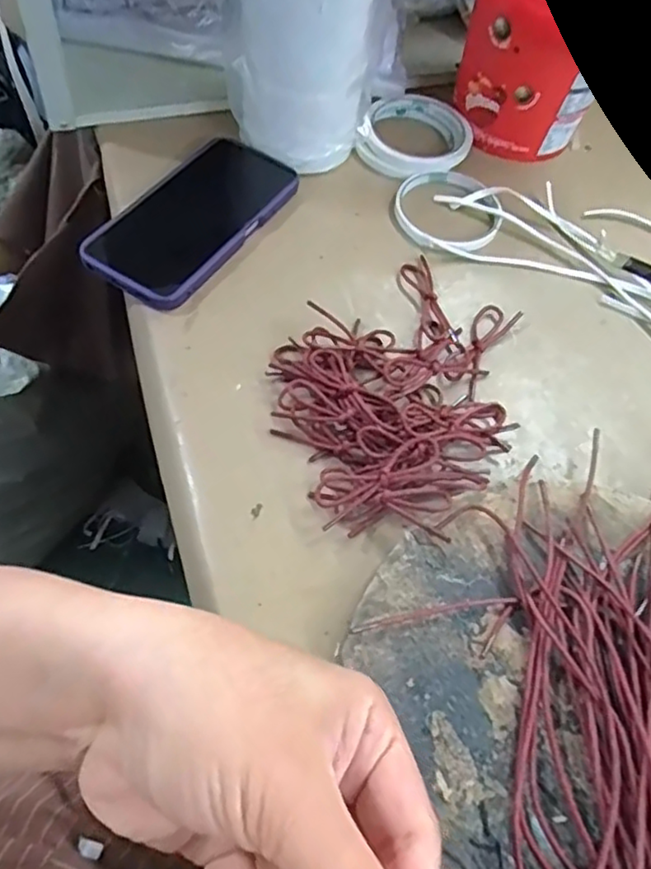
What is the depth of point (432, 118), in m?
0.505
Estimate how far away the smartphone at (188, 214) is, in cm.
46.0
